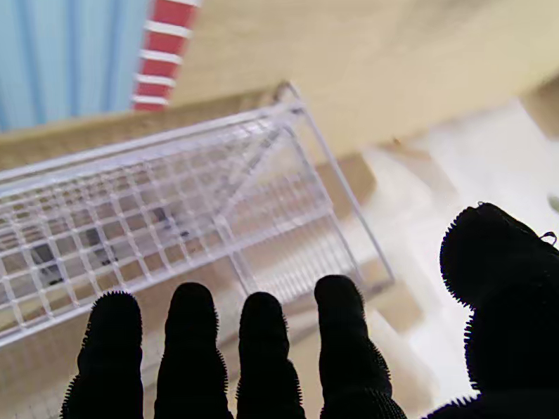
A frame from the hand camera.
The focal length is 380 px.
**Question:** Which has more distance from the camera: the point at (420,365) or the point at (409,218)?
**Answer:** the point at (409,218)

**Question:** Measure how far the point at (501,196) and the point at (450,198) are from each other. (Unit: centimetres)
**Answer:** 13 centimetres

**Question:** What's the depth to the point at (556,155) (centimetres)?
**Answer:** 84 centimetres

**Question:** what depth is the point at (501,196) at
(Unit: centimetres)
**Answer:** 77 centimetres

